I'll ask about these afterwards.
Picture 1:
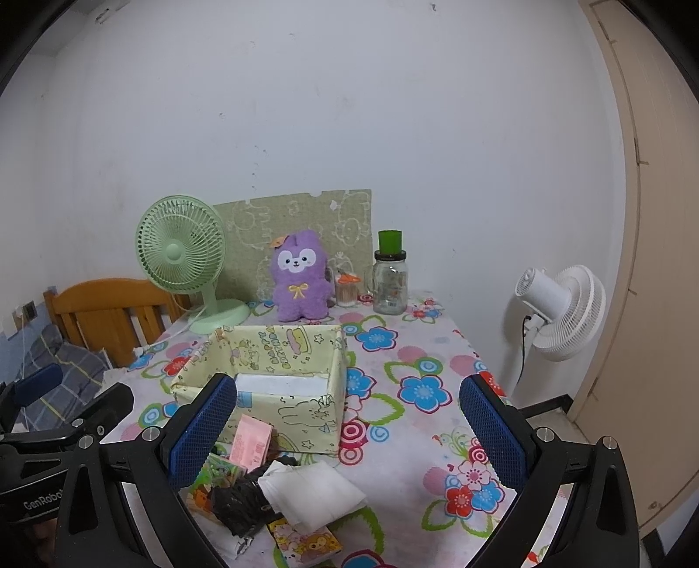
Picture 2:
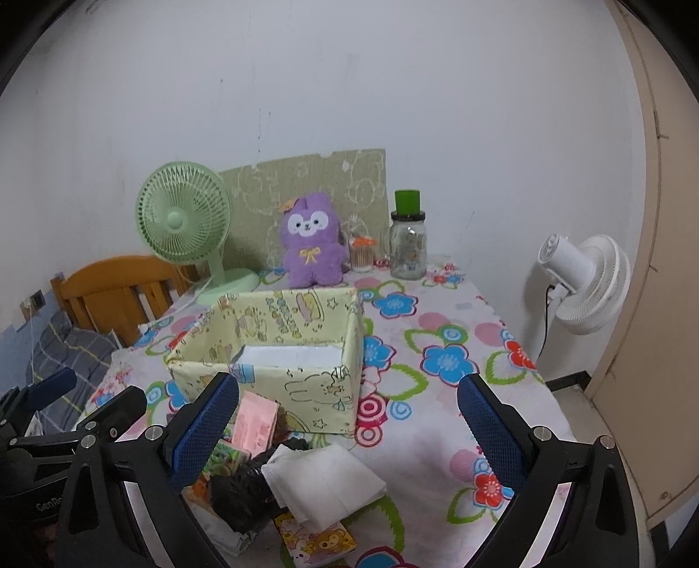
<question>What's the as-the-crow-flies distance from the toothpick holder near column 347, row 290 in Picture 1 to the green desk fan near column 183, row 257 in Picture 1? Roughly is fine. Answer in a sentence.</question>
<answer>A straight line from the toothpick holder near column 347, row 290 in Picture 1 to the green desk fan near column 183, row 257 in Picture 1 would be 15 inches long.</answer>
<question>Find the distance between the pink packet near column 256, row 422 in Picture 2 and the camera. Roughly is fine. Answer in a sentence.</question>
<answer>The pink packet near column 256, row 422 in Picture 2 lies at roughly 9 inches from the camera.</answer>
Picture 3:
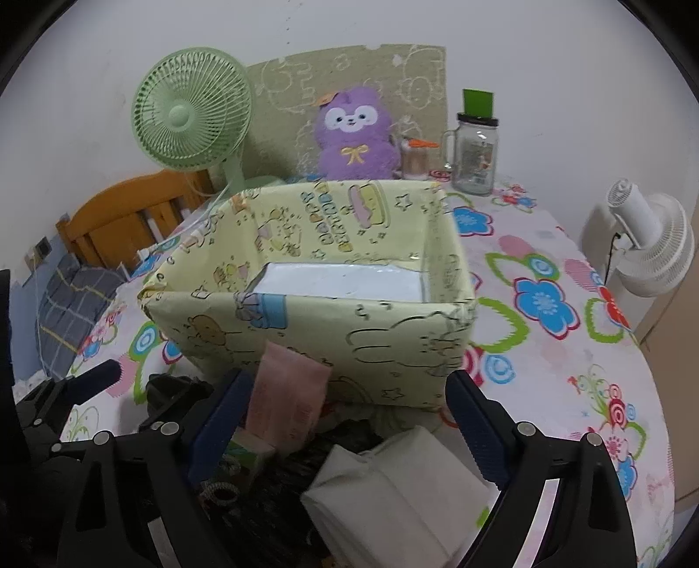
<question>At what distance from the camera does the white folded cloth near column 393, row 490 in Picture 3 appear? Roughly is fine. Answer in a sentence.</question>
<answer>In camera coordinates, the white folded cloth near column 393, row 490 in Picture 3 has a depth of 4 inches.</answer>
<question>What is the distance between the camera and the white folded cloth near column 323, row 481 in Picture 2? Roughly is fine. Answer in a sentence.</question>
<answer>The distance from the camera to the white folded cloth near column 323, row 481 in Picture 2 is 7 inches.</answer>
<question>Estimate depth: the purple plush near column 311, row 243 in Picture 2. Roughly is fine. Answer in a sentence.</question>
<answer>The depth at the purple plush near column 311, row 243 in Picture 2 is 22 inches.</answer>
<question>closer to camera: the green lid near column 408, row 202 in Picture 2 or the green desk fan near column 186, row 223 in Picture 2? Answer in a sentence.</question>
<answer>Between the green lid near column 408, row 202 in Picture 2 and the green desk fan near column 186, row 223 in Picture 2, the one more in the foreground is the green desk fan.</answer>
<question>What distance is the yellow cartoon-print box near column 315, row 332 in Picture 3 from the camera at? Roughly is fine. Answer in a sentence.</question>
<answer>The camera sees the yellow cartoon-print box near column 315, row 332 in Picture 3 at a depth of 5 inches.</answer>
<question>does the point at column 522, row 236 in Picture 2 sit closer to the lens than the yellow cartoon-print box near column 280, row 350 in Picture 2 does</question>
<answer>No.</answer>
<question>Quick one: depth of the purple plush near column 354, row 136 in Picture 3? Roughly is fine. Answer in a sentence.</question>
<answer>The depth at the purple plush near column 354, row 136 in Picture 3 is 15 inches.</answer>
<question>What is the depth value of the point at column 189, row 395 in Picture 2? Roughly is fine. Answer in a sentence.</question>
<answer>In camera coordinates, the point at column 189, row 395 in Picture 2 has a depth of 10 inches.</answer>
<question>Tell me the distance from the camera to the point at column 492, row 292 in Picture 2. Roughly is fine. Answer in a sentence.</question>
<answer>The point at column 492, row 292 in Picture 2 is at a depth of 29 inches.</answer>
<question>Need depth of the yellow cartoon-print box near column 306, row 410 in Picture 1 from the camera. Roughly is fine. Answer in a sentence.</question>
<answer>The camera is separated from the yellow cartoon-print box near column 306, row 410 in Picture 1 by 10 inches.</answer>
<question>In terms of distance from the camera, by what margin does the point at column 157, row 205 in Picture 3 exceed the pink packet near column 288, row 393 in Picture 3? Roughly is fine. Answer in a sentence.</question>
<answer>The difference in camera distance, the point at column 157, row 205 in Picture 3 minus the pink packet near column 288, row 393 in Picture 3, is 18 inches.</answer>
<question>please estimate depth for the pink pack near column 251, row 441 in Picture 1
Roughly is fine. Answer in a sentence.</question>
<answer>The pink pack near column 251, row 441 in Picture 1 appears at a camera distance of 10 inches.</answer>
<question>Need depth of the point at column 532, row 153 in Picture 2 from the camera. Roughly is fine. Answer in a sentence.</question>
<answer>The camera sees the point at column 532, row 153 in Picture 2 at a depth of 21 inches.</answer>
